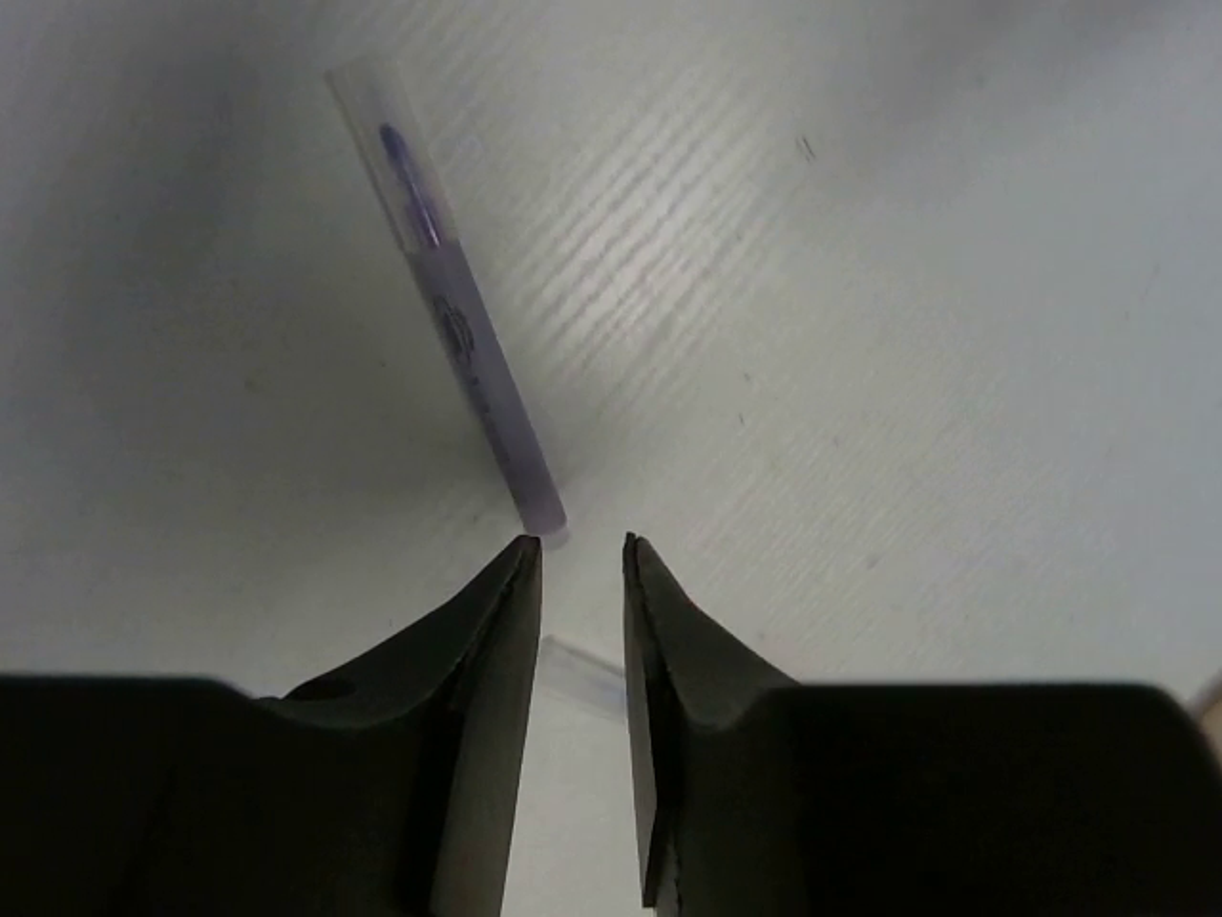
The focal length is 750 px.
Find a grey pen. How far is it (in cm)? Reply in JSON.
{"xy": [367, 86], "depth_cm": 15.6}
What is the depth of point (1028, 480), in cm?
23.2
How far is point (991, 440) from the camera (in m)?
0.224
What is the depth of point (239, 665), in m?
0.199
